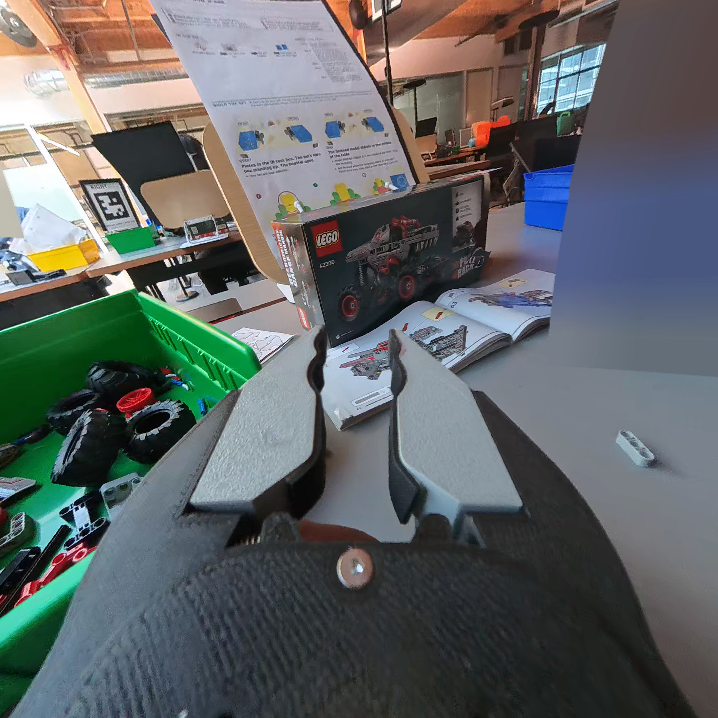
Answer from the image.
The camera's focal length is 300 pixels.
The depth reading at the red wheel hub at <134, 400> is 298 mm.
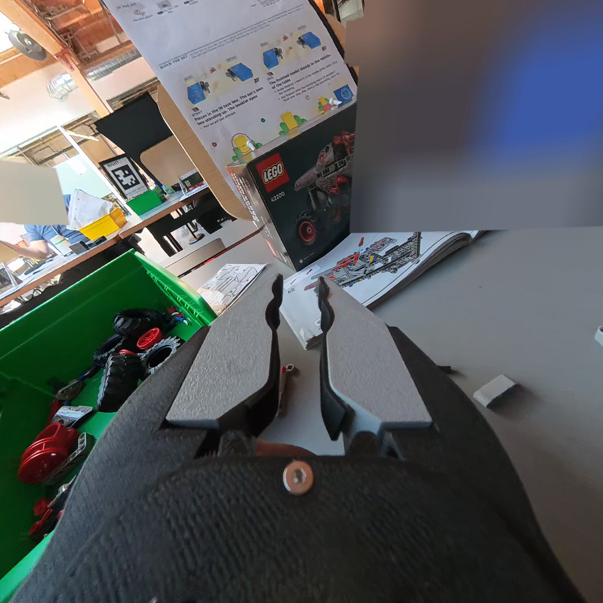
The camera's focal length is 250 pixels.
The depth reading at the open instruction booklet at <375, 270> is 266 mm.
